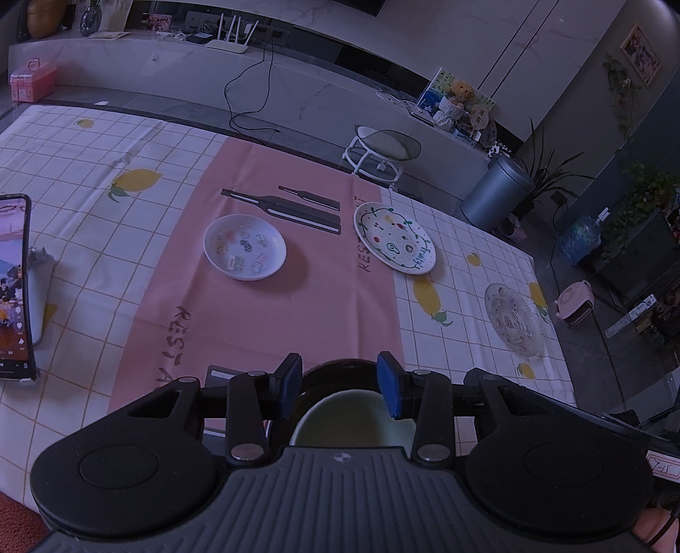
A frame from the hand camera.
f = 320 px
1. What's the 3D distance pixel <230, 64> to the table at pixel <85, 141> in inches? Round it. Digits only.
43
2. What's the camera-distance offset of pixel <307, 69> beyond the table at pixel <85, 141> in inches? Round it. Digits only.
35
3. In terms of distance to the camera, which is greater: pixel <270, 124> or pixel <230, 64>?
pixel <270, 124>
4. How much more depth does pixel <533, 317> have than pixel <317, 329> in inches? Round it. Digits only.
8
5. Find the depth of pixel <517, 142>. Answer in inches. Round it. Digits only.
62
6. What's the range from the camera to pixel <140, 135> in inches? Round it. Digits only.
15
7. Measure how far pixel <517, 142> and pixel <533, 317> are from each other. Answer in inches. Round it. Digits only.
62
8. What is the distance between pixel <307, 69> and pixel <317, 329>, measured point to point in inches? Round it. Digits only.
54
